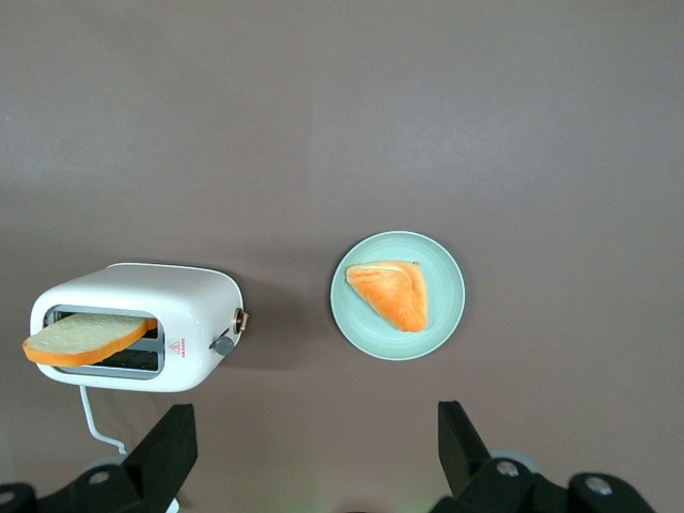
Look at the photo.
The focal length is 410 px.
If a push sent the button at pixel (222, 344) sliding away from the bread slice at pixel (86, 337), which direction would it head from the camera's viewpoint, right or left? right
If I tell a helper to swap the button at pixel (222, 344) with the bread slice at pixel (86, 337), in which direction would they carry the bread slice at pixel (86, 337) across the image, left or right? right
